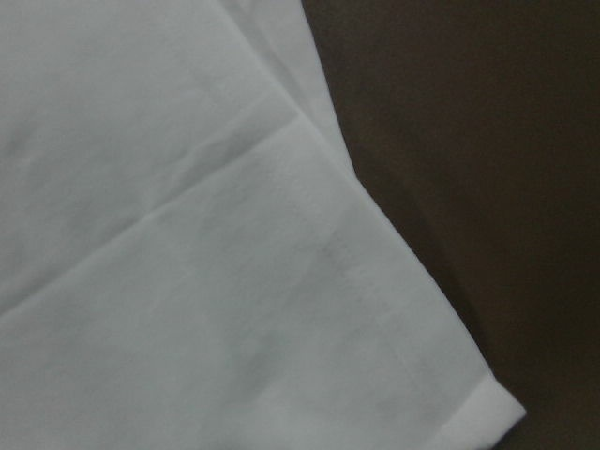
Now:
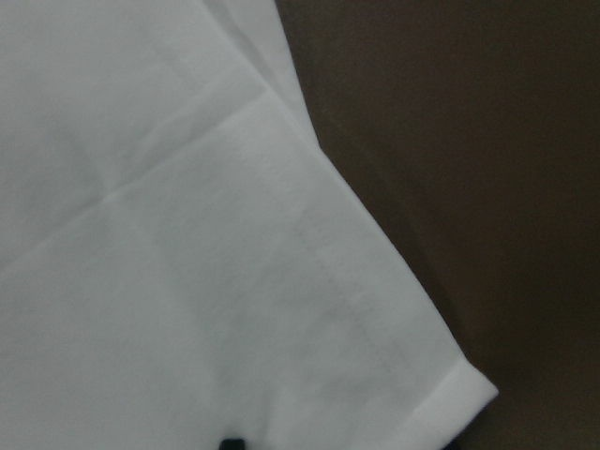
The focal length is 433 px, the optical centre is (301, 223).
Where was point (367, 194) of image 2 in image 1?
[395, 216]
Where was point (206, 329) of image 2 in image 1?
[239, 346]
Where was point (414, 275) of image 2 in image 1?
[442, 295]
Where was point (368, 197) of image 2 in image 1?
[397, 218]
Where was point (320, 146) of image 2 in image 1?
[352, 170]
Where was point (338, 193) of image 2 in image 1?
[368, 215]
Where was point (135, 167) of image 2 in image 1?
[172, 188]
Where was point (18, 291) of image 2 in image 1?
[61, 306]
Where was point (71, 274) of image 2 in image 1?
[111, 290]
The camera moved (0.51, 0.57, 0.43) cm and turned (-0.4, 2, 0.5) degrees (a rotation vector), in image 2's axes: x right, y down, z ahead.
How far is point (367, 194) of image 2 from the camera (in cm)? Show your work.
Match in image 1: (395, 216)
Lens distortion: small
Corrected for the turn = (395, 216) rotated by (0.4, -2, -0.5) degrees = (379, 212)
Shift in y = 212 - 194 = 18 px
Pixels from centre = 212 - 223 = -11 px
Depth = (focal length * move down - pixels from centre * move ahead) / shift = (433 * 0.57 - (-11) * 0.43) / 18 = (246.81 - (-4.73)) / 18 = 251.54 / 18 = 14.0 cm
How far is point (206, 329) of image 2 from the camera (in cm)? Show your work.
Match in image 1: (239, 346)
Lens distortion: small
Corrected for the turn = (239, 346) rotated by (0.4, -2, -0.5) degrees = (225, 344)
Shift in x = 225 - 206 = 19 px
Pixels from centre = 225 - 301 = -76 px
Depth = (focal length * move right - pixels from centre * move ahead) / shift = (433 * 0.51 - (-76) * 0.43) / 19 = (220.83 - (-32.68)) / 19 = 253.51 / 19 = 13.3 cm
